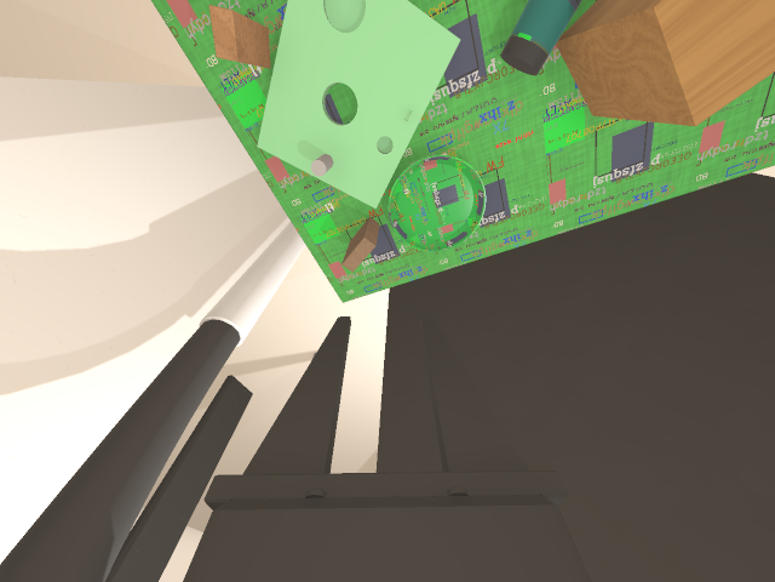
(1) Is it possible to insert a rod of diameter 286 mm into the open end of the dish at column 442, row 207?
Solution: no
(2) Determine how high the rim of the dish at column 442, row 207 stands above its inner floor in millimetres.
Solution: 18 mm
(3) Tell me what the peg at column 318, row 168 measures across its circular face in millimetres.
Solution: 19 mm
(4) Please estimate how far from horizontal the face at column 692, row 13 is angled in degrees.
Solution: 0 deg
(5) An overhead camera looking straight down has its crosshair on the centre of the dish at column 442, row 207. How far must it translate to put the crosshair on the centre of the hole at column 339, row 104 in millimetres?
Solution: 179 mm
